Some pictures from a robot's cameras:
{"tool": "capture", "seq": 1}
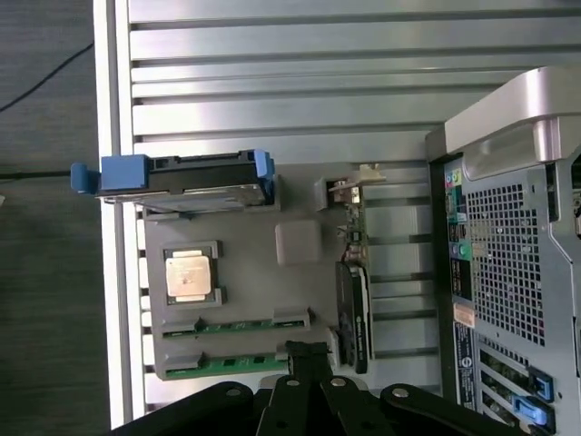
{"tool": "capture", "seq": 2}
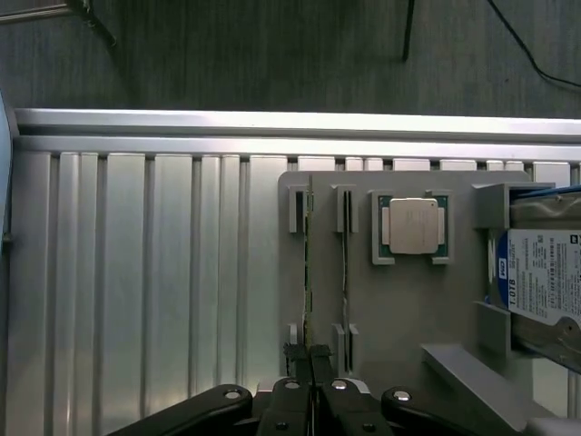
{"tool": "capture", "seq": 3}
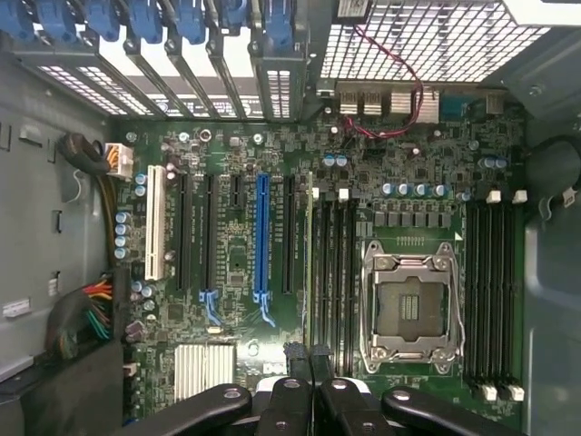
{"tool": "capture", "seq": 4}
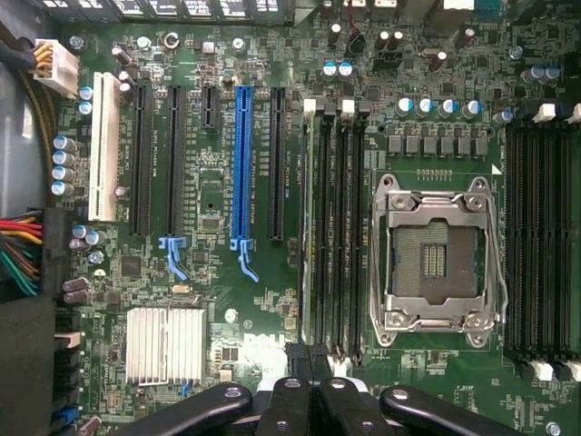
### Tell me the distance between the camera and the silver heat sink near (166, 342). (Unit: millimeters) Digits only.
208

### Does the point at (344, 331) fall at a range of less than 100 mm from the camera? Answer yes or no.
No

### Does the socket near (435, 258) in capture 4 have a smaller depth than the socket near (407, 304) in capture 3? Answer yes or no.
Yes

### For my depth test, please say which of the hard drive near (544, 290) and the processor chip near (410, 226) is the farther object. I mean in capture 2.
processor chip

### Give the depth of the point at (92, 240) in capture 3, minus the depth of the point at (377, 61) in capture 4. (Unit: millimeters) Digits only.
45

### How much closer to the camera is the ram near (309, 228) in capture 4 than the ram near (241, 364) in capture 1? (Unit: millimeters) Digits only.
132

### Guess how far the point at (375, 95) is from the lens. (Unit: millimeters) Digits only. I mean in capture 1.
380

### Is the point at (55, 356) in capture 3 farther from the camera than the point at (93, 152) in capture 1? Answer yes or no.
No

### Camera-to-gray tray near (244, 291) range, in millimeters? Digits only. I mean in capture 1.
364

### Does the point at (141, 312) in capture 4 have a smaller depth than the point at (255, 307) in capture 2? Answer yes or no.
Yes

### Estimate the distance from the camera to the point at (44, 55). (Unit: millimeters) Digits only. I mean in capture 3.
176

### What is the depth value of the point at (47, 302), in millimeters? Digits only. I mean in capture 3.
213

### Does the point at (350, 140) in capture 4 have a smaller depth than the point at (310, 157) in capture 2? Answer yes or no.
Yes

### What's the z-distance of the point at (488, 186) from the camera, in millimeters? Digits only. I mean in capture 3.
279

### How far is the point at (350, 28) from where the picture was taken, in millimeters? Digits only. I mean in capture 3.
179

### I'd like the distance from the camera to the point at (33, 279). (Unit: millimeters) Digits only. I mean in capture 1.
1205

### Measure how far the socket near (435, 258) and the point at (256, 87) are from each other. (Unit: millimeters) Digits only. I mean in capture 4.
151

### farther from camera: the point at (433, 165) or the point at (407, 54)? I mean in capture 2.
point at (407, 54)

